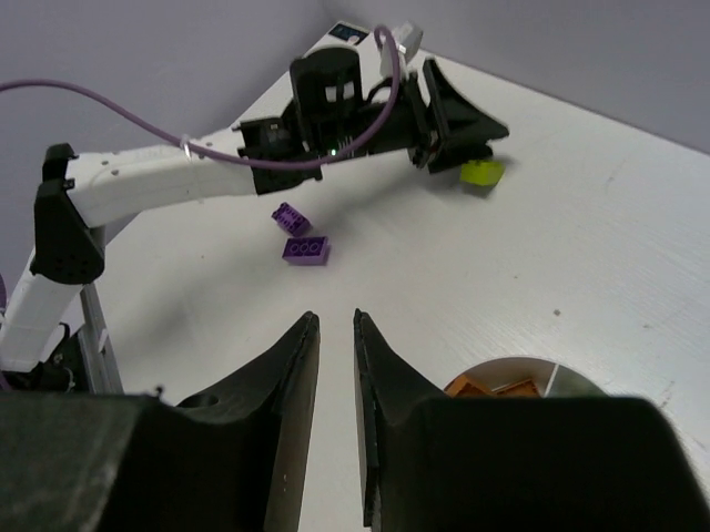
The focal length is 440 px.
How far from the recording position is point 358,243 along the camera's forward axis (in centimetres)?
57.0

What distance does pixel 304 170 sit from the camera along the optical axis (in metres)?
0.476

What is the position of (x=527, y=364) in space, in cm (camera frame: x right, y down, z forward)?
(13.1, 7.0, 32.9)

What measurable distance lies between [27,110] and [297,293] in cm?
56.8

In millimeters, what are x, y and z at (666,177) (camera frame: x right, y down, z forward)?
(312, -95, 431)

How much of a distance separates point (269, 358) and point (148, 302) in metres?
0.694

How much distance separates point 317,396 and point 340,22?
2.451 ft

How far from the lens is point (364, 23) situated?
2.634ft

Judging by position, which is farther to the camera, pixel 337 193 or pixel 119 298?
pixel 119 298

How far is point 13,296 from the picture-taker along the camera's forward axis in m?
0.518

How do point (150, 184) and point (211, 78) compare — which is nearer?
point (150, 184)

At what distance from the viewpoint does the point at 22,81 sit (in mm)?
672

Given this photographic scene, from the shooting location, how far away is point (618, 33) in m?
0.405

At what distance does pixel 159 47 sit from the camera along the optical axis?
762mm

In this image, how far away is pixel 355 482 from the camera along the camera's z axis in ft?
1.396

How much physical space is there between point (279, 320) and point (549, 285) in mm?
328

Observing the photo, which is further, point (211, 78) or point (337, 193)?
point (211, 78)

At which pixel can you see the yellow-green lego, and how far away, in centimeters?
[483,171], 50.8 centimeters
